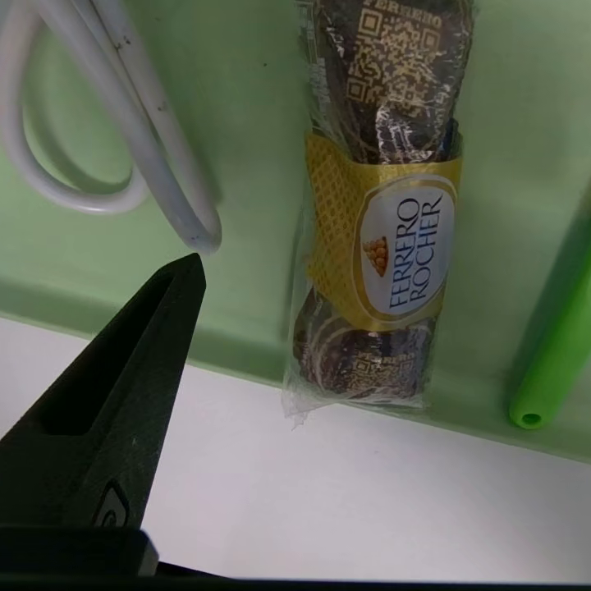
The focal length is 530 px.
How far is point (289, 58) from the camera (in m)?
0.14
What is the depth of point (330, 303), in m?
0.14
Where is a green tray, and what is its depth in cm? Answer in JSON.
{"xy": [35, 263], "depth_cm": 17.9}
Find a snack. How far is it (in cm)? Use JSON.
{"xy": [389, 46], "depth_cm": 10.7}
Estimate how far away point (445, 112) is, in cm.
11.5
